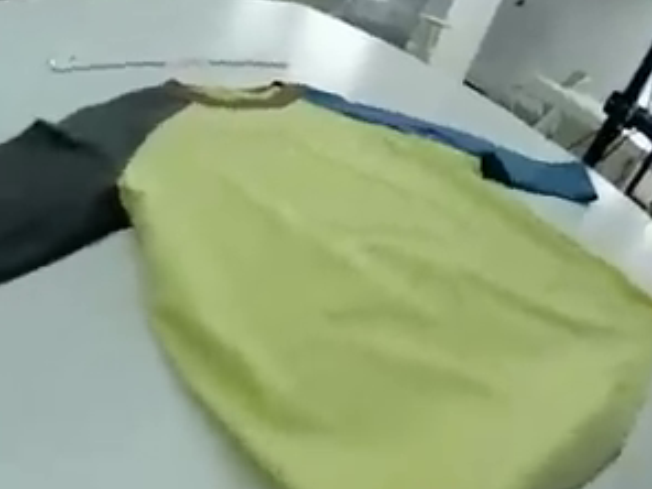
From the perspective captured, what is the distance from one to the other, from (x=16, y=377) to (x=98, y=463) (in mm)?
51

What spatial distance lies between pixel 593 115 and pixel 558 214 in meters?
1.85

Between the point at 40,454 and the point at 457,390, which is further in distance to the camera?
the point at 457,390

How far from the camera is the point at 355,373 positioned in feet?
0.61

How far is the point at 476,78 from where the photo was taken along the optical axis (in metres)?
4.60

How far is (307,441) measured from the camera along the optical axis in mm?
153

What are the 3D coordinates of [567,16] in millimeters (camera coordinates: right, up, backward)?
(2276, 2375, -3785)

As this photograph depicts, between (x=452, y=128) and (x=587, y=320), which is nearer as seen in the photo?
(x=587, y=320)

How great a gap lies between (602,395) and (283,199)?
21.9cm

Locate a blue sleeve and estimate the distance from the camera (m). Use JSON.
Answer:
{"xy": [490, 157], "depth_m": 0.455}

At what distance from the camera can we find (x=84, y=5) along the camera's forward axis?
69.4 centimetres

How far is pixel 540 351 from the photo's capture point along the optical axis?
229 mm

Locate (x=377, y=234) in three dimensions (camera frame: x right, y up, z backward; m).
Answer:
(0.031, 0.006, -0.281)

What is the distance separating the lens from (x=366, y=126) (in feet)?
1.44

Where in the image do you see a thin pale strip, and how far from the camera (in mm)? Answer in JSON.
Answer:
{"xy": [109, 62], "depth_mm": 442}

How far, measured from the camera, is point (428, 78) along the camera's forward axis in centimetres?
77.7

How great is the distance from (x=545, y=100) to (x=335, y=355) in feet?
7.65

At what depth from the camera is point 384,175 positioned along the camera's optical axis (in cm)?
36.1

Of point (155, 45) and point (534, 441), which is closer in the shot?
point (534, 441)
